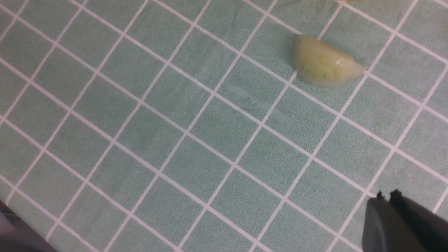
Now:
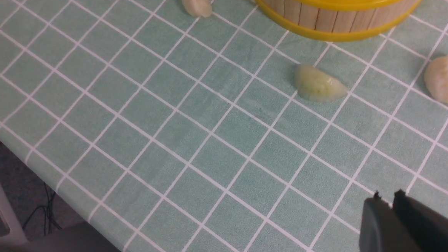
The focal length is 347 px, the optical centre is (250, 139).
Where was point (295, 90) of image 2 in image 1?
[294, 72]
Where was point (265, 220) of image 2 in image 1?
[255, 243]
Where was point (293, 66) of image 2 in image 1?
[291, 38]
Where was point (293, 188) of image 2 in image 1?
[290, 202]
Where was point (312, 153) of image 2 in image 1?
[315, 156]
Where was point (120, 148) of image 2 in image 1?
[76, 153]
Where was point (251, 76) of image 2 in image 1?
[236, 53]
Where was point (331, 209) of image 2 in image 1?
[338, 229]
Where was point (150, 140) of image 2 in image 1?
[111, 142]
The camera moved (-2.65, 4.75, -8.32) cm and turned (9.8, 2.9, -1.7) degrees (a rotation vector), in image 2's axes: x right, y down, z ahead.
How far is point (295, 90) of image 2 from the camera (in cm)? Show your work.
Same point in image 1: (294, 72)
Lens distortion: small
Corrected for the turn = (294, 72) rotated by (-9.8, -2.9, 1.7) degrees = (277, 133)
Disparity in y = 133 - 90 = 43 px
Pixels from centre = 133 - 139 = -6 px
Depth = (focal length * move down - pixels from centre * move ahead) / disparity = (347 * 4.75 - (-6) * (-8.32)) / 43 = (1648.25 - 49.92) / 43 = 1598.33 / 43 = 37.2 cm
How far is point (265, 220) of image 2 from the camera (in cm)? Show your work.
Same point in image 1: (255, 243)
Lens distortion: small
Corrected for the turn = (255, 243) rotated by (-9.8, -2.9, 1.7) degrees = (233, 312)
Disparity in y = 312 - 220 = 92 px
Pixels from centre = 312 - 139 = 173 px
Depth = (focal length * move down - pixels from centre * move ahead) / disparity = (347 * 4.75 - 173 * (-8.32)) / 92 = (1648.25 - (-1439.36)) / 92 = 3087.61 / 92 = 33.6 cm
